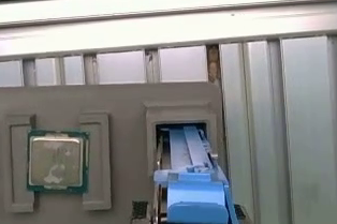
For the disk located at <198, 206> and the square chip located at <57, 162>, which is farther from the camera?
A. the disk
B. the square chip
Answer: B
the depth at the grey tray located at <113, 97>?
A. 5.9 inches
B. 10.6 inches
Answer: B
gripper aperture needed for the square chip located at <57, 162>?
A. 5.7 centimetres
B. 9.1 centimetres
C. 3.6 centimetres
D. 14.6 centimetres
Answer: C
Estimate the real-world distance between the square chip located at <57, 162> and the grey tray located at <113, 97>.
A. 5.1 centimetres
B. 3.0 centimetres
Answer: A
